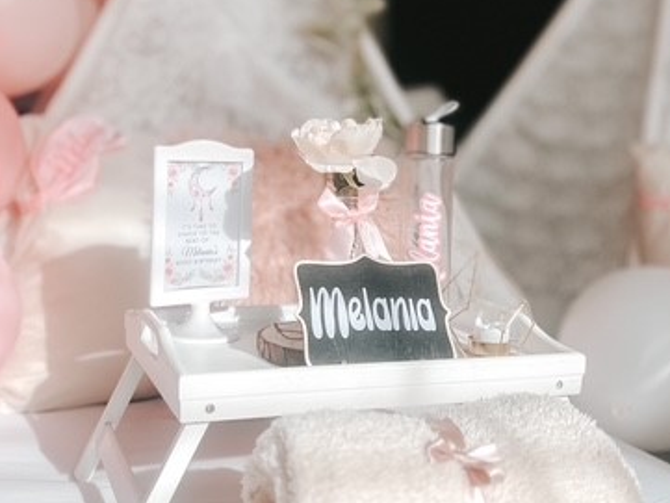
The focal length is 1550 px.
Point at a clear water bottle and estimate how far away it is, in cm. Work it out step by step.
Position in the image: (427, 192)
Endpoints: (431, 114), (440, 286)
Apparent size = sqrt((440 - 431)^2 + (286 - 114)^2) = 172 px
True size: about 23.7 cm
Depth = focal length * true size / apparent size = 1550 * 23.7 / 172 = 213.6 cm
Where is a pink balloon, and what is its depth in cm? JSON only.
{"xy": [4, 8], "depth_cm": 233.1}
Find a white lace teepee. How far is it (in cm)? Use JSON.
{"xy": [216, 21], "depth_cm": 266.7}
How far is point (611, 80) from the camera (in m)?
3.054
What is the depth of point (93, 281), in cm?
232.9
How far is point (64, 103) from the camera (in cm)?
252.6
